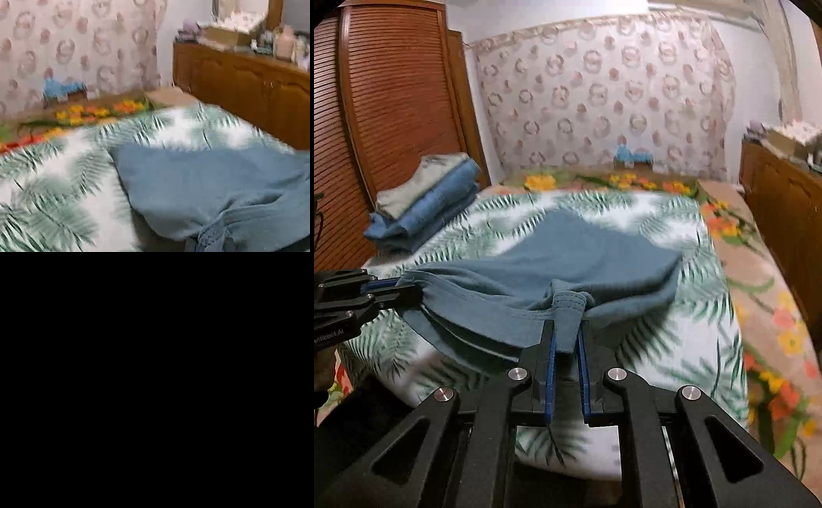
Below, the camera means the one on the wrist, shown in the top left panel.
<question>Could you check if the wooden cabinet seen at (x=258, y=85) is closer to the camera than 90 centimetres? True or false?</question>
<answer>false</answer>
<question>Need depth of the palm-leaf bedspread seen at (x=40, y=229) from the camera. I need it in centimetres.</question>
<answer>About 26.0 centimetres.</answer>
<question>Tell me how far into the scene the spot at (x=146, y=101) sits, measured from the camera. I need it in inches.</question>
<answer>Maybe 58.8 inches.</answer>
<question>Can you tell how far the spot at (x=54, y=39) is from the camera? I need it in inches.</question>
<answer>It's about 75.6 inches away.</answer>
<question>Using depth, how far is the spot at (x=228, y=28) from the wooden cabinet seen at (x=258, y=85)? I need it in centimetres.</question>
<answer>Around 55.7 centimetres.</answer>
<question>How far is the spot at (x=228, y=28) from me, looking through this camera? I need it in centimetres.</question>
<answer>That's 183.3 centimetres.</answer>
